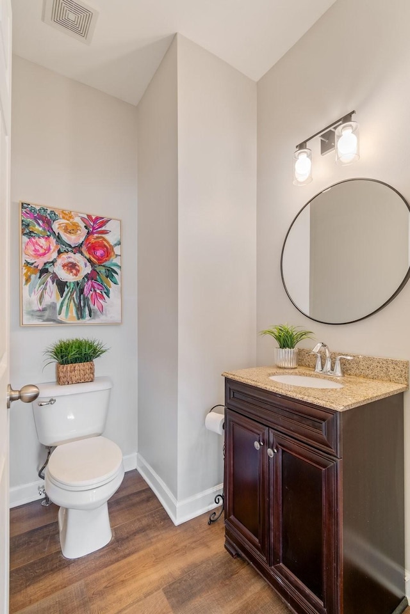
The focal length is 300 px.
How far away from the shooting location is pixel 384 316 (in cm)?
134

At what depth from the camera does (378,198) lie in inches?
53.7

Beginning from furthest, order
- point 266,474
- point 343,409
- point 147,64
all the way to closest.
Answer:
point 147,64 → point 266,474 → point 343,409

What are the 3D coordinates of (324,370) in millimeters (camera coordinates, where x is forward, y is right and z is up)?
(1484, 600, -320)

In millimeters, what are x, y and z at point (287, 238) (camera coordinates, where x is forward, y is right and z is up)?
(1823, 508, 421)

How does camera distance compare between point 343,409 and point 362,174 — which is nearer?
point 343,409

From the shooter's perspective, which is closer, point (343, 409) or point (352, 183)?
point (343, 409)

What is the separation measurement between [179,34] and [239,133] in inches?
25.0

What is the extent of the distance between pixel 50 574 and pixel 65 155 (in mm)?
2386

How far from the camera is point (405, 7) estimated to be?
1.26m

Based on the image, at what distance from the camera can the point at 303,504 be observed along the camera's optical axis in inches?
43.5

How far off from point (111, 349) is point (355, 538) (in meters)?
1.76

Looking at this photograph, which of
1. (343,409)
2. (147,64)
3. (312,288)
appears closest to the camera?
(343,409)

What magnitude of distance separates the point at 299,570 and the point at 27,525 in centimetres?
148

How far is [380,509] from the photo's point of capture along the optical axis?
1.12m

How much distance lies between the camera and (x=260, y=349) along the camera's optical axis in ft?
6.67

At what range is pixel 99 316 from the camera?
2.12 meters

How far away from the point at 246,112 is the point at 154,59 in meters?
0.69

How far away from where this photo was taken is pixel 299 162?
1640mm

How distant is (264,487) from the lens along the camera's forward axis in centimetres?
127

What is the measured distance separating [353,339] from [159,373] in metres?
1.17

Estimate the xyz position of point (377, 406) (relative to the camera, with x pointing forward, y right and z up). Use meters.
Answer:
(1.12, 0.65, -0.38)

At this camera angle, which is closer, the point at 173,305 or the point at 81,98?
the point at 173,305
